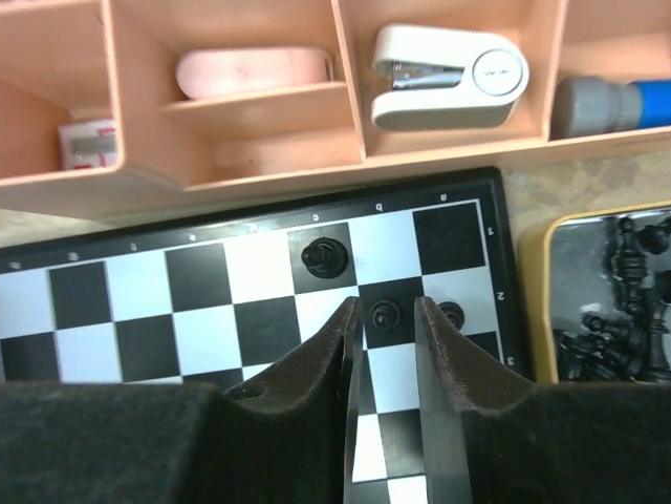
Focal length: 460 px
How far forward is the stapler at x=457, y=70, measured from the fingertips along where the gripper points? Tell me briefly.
It's 0.096 m.
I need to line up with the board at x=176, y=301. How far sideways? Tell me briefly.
0.107 m to the left, roughly.
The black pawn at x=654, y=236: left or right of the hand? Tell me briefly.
Confirmed: right.
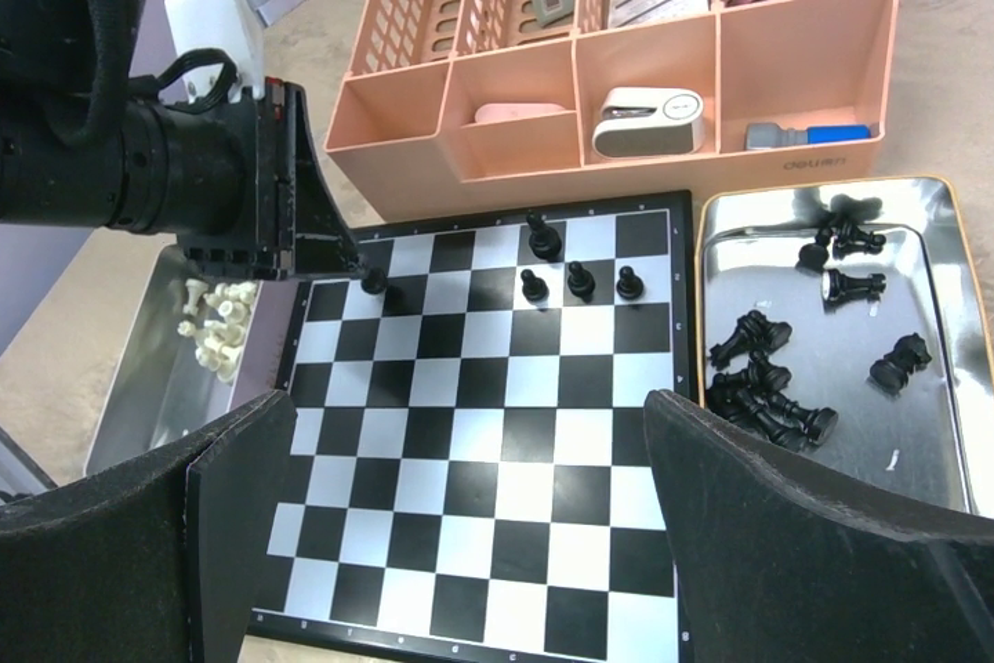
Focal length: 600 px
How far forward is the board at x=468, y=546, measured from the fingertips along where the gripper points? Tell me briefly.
It's 0.037 m.
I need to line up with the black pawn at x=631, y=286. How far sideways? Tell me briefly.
0.094 m to the right, roughly.
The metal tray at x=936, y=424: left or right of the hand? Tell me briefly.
Confirmed: right.
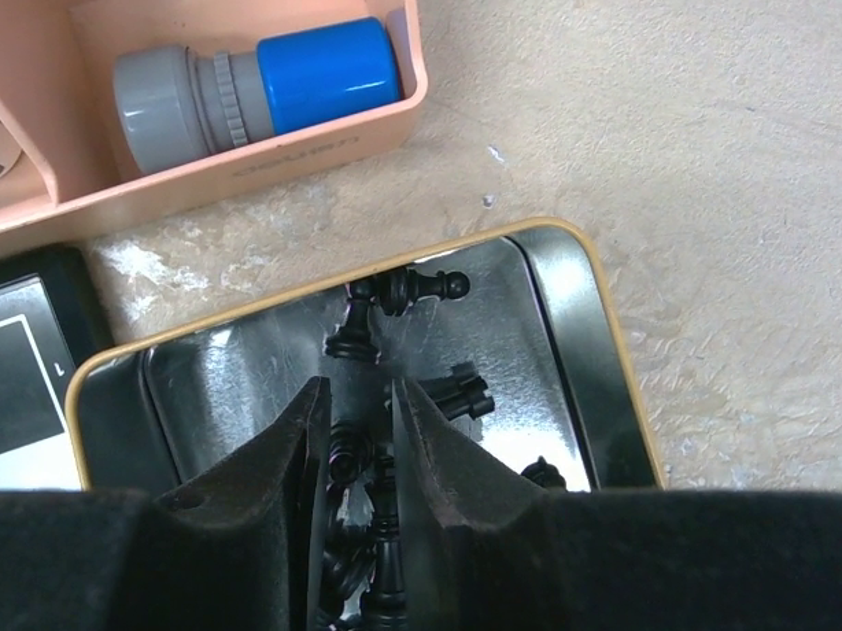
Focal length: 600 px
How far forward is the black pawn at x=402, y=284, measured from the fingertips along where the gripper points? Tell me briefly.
It's 0.024 m.
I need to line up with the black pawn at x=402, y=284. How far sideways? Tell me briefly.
0.011 m to the right, roughly.
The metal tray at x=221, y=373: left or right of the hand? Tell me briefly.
Confirmed: left.
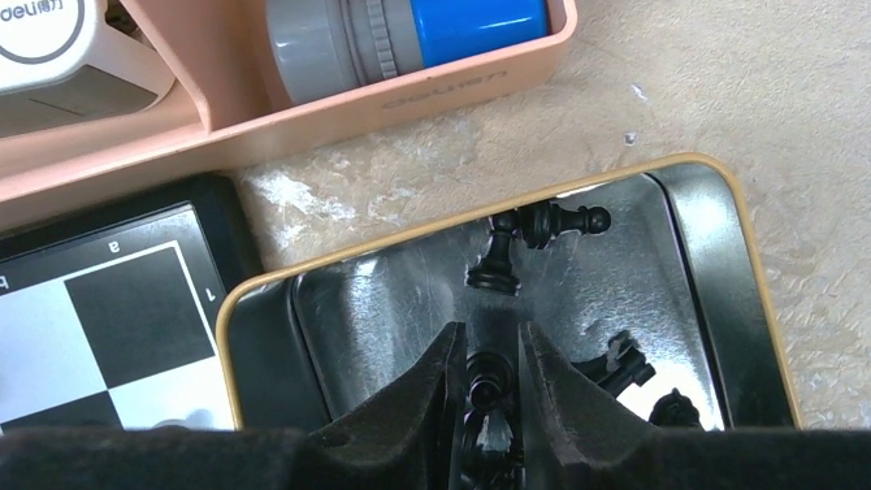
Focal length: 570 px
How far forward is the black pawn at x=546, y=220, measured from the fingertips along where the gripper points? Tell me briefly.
It's 0.025 m.
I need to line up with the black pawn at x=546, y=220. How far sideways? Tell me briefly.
0.015 m to the right, roughly.
